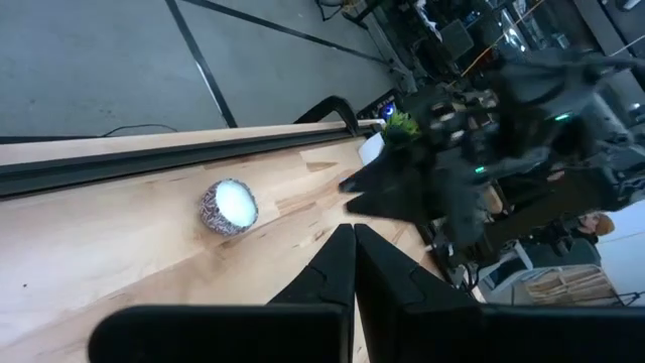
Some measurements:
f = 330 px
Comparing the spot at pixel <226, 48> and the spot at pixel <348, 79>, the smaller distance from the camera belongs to the spot at pixel <226, 48>.
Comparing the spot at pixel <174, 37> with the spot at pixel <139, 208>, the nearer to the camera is the spot at pixel <139, 208>.
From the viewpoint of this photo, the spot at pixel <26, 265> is 233 mm away.
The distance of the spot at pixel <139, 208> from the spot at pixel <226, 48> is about 1963 mm.
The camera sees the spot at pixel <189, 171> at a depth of 376 mm.
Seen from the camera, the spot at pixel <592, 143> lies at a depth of 307 mm.
